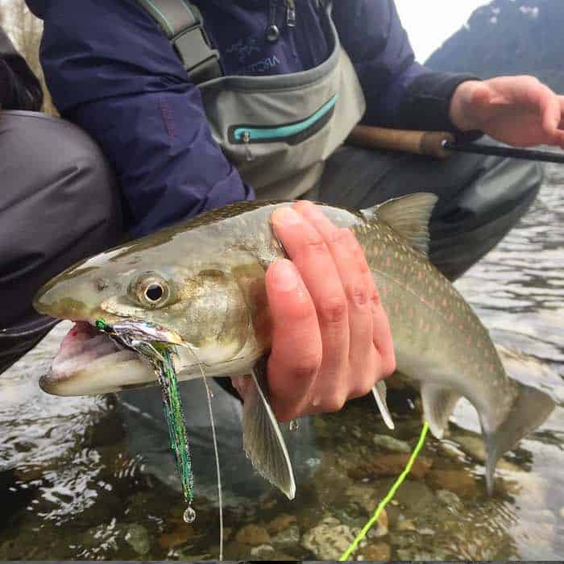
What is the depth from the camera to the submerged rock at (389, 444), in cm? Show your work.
Edges: (373, 437), (410, 451)
True size across the view: about 3.8 cm
Size in pixels = sqrt((410 - 373)^2 + (451 - 437)^2) = 40 px
Focal length: about 630 px
Distance from the camera = focal length * true size / size in pixels = 630 * 3.8 / 40 = 59.9 cm
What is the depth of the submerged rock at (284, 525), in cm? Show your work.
Edges: (266, 526), (297, 522)
True size across the view: about 2.4 cm
Size in pixels = sqrt((297 - 266)^2 + (526 - 522)^2) = 31 px
Distance from the camera = focal length * true size / size in pixels = 630 * 2.4 / 31 = 48.8 cm
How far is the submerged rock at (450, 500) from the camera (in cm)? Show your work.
Edges: (440, 489), (461, 510)
True size across the view: about 2.4 cm
Size in pixels = sqrt((461 - 440)^2 + (510 - 489)^2) = 30 px
Distance from the camera = focal length * true size / size in pixels = 630 * 2.4 / 30 = 50.4 cm
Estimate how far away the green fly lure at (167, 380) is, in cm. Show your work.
Edges: (101, 320), (193, 521)
True size across the view: about 10.1 cm
Size in pixels = sqrt((193 - 101)^2 + (521 - 320)^2) = 221 px
Distance from the camera = focal length * true size / size in pixels = 630 * 10.1 / 221 = 28.8 cm
